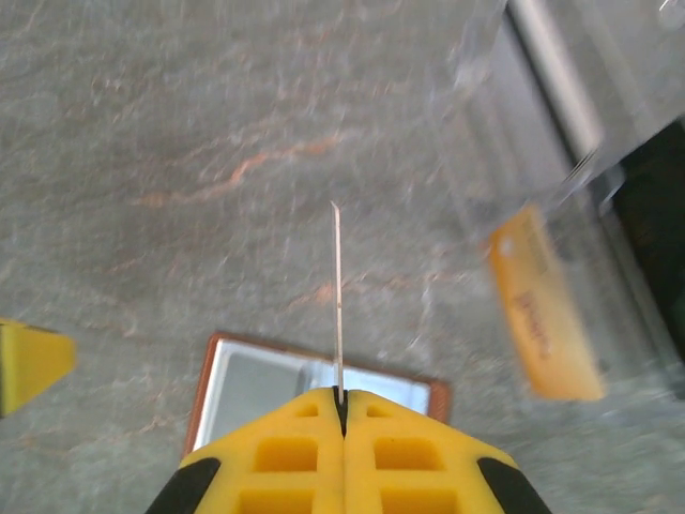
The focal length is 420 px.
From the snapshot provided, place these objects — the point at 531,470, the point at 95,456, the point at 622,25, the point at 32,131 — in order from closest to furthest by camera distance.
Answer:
1. the point at 531,470
2. the point at 622,25
3. the point at 95,456
4. the point at 32,131

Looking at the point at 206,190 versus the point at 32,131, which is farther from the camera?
the point at 32,131

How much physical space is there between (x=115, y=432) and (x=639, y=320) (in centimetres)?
33.0

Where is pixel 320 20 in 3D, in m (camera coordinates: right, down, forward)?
(-0.019, -0.172, 0.307)

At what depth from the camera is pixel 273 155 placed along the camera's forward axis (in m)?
0.297

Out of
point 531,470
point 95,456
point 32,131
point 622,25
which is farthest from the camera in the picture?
point 32,131

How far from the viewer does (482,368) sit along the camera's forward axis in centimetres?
22.7

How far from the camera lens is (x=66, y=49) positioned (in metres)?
0.397

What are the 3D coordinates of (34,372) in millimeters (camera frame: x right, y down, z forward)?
(-131, 50, 174)

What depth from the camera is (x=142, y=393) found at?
294 millimetres

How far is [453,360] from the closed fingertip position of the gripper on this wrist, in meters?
0.153

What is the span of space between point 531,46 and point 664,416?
0.597ft

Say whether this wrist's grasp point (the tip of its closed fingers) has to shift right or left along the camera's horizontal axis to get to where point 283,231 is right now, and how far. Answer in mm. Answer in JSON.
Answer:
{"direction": "left", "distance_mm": 43}

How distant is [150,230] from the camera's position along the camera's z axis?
1.051ft

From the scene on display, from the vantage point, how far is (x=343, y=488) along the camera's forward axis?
0.184ft

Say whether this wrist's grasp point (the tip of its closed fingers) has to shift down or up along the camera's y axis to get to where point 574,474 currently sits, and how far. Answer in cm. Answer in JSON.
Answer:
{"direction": "down", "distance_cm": 7.4}

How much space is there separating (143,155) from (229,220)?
106 millimetres

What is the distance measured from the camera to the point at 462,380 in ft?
0.751

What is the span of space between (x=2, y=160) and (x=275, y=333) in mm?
340

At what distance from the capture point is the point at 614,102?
23.2 centimetres

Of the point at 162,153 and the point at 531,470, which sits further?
the point at 162,153

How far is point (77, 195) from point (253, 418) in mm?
249

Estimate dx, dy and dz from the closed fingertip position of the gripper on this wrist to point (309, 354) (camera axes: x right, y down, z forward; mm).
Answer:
(-23, 28, 167)

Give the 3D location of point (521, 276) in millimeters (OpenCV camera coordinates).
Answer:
(85, 11, 202)

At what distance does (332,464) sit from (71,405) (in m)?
0.335

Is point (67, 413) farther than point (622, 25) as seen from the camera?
Yes

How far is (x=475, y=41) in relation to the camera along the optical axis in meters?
0.265
